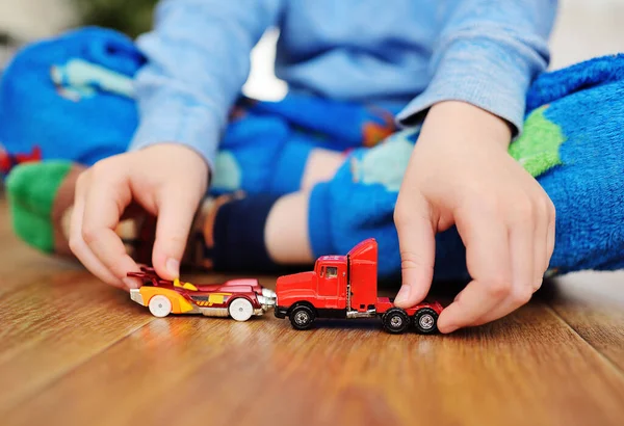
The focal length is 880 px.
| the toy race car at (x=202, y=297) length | 7 centimetres |
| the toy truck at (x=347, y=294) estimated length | 8 centimetres |
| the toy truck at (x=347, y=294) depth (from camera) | 40 centimetres |
